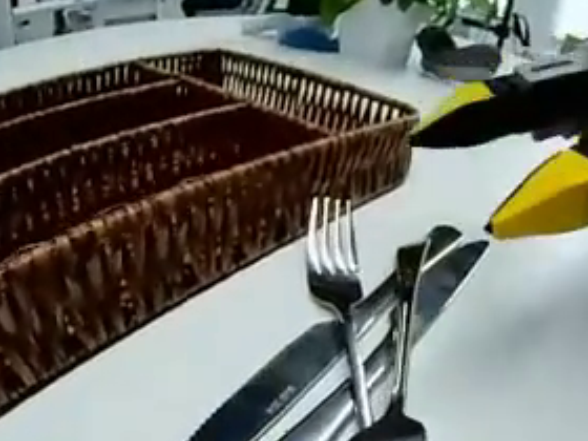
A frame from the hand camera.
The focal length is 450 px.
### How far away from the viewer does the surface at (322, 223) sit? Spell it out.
twenty-four centimetres

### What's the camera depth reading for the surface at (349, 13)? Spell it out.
seventy centimetres

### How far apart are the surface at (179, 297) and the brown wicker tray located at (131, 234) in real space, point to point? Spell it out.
four centimetres

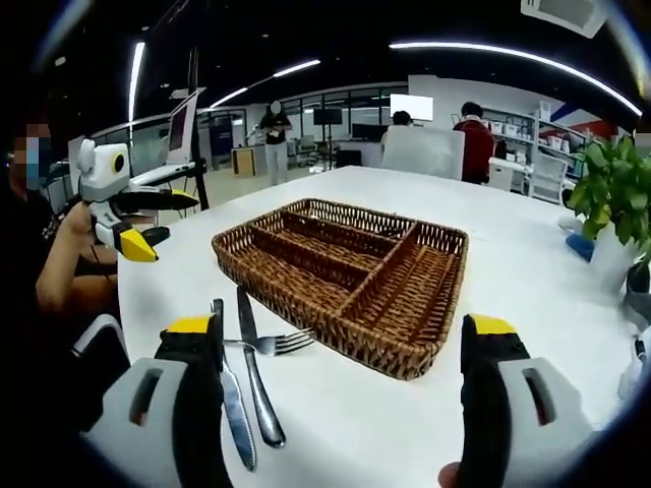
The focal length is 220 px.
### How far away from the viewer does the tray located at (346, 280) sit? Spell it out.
twenty-seven centimetres

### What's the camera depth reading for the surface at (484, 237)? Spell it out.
forty-three centimetres

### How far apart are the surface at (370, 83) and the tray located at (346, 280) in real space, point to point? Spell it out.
five hundred seventy-eight centimetres

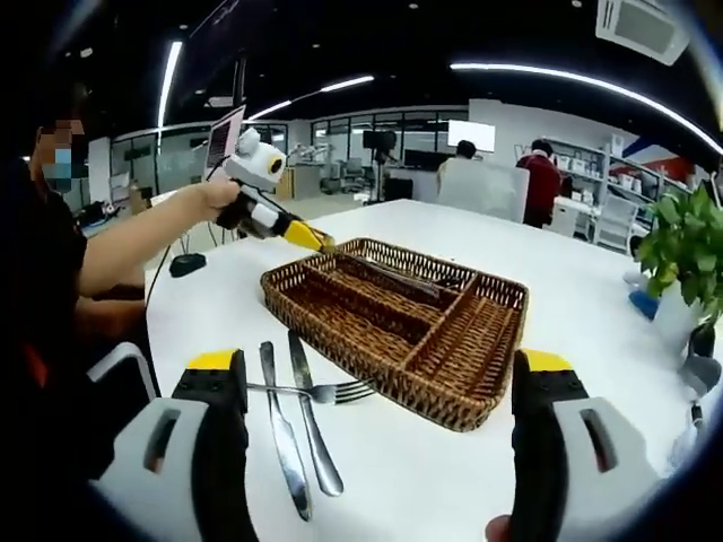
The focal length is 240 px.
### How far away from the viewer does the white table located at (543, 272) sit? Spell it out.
fifty-two centimetres

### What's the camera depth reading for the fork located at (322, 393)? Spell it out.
twenty-one centimetres

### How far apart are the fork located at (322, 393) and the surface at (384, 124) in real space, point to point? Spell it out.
five hundred ninety-three centimetres

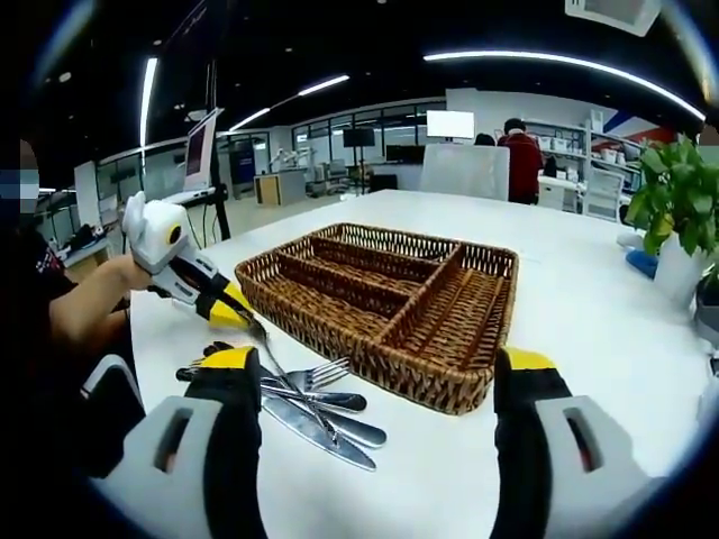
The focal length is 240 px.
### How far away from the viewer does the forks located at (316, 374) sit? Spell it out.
twenty centimetres

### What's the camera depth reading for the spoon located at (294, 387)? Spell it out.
eighteen centimetres

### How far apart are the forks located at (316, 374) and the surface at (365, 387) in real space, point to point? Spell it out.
five centimetres

